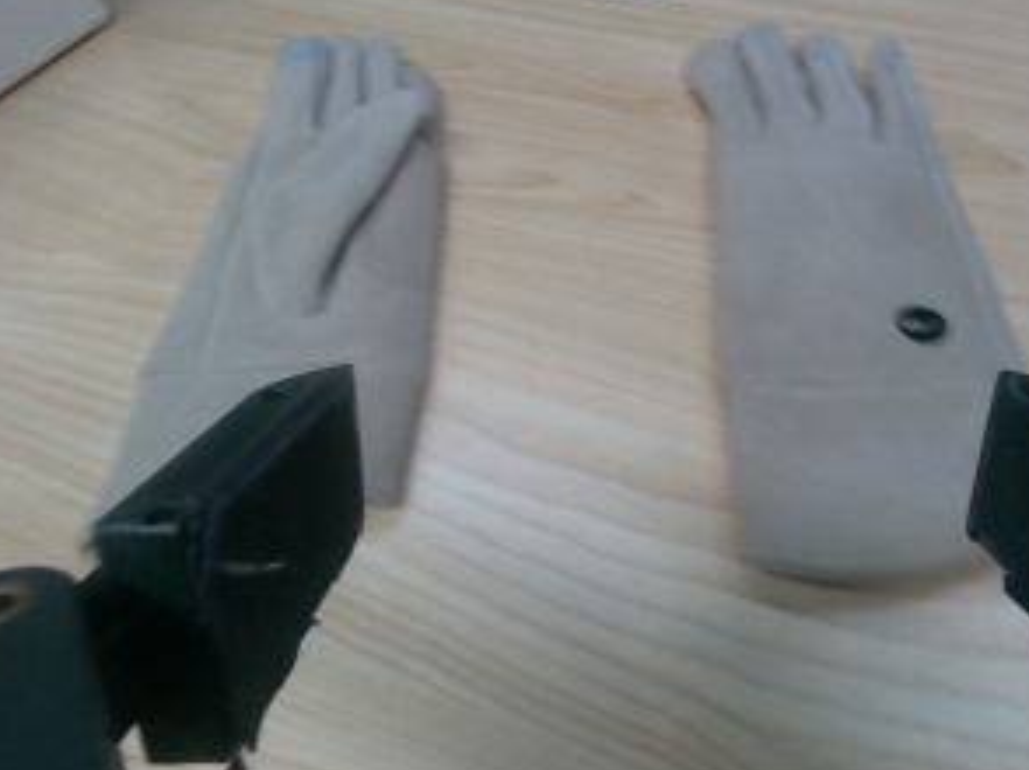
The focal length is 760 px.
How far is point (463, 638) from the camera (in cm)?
18.7
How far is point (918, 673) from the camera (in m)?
0.18
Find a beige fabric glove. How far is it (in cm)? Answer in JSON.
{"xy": [866, 341], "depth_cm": 22.1}
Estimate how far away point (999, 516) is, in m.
0.09
